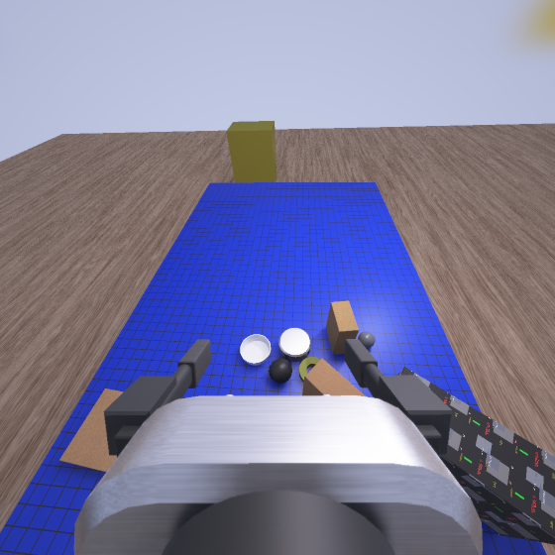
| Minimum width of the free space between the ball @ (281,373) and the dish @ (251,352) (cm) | 2.1 |
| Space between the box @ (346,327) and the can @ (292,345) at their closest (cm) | 5.4 |
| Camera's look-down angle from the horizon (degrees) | 47 |
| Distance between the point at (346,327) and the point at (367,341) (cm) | 10.6 |
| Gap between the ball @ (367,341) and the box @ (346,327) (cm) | 2.6 |
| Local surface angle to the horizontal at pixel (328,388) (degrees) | 0 |
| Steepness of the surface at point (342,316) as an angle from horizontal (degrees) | 0 |
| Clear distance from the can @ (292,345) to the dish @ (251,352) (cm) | 2.2 |
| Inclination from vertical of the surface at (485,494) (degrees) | 1 |
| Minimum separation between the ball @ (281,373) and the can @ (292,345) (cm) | 1.3 |
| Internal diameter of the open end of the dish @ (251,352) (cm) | 7.7 |
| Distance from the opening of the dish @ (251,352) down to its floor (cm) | 2.4 |
